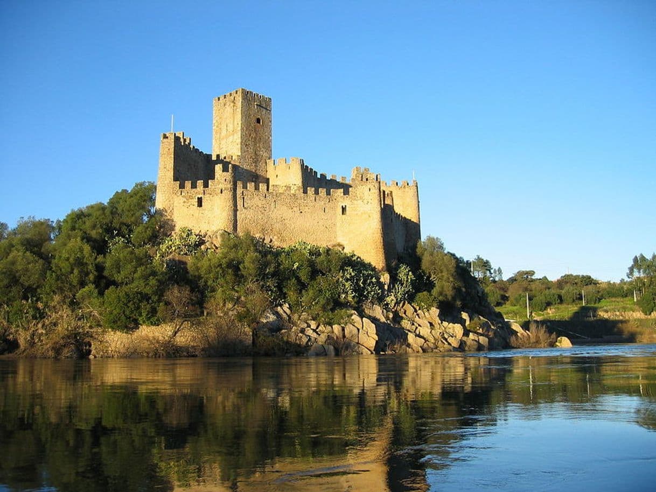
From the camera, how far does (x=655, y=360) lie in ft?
91.2

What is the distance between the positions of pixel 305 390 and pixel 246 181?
35.1m

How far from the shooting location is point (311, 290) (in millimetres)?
40219

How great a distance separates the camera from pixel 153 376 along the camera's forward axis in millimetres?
20969

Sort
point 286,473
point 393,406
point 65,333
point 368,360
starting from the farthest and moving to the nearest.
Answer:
point 65,333 > point 368,360 > point 393,406 > point 286,473

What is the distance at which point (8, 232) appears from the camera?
151ft

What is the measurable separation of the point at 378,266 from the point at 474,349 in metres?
8.18

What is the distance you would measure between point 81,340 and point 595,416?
103 ft

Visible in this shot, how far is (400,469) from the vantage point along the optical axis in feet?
25.2

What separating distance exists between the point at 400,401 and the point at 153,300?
1005 inches

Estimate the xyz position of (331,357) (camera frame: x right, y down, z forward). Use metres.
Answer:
(0.18, 5.75, 34.88)

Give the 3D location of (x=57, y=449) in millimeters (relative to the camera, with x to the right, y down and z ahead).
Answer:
(-3496, 2631, 8734)

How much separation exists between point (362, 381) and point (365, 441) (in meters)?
9.43

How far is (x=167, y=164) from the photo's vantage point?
44.8m

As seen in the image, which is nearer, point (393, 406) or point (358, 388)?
point (393, 406)

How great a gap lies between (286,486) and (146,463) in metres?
2.06

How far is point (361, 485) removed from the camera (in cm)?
698

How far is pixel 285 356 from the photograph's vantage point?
3522 centimetres

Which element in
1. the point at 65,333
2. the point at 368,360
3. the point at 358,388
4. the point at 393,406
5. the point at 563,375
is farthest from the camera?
the point at 65,333

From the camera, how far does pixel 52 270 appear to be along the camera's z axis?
39531mm

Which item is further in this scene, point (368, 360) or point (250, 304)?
point (250, 304)

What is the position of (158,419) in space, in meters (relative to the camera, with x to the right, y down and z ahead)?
(-2.85, 2.91, 11.34)

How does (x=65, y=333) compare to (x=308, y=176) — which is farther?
(x=308, y=176)
